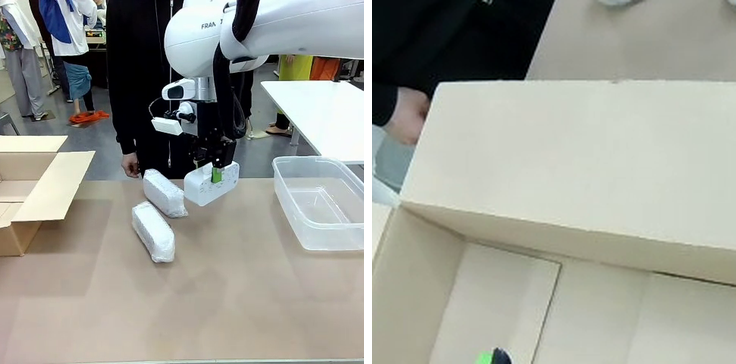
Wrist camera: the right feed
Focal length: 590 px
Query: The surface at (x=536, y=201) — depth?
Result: It's roughly 45.6 cm from the lens.
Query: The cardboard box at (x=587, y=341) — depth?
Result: It's roughly 50.4 cm from the lens.
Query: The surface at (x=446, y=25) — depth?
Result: It's roughly 82.1 cm from the lens.
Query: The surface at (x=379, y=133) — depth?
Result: It's roughly 241.1 cm from the lens.
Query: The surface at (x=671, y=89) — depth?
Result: It's roughly 42.2 cm from the lens.
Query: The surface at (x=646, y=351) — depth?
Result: It's roughly 47.1 cm from the lens.
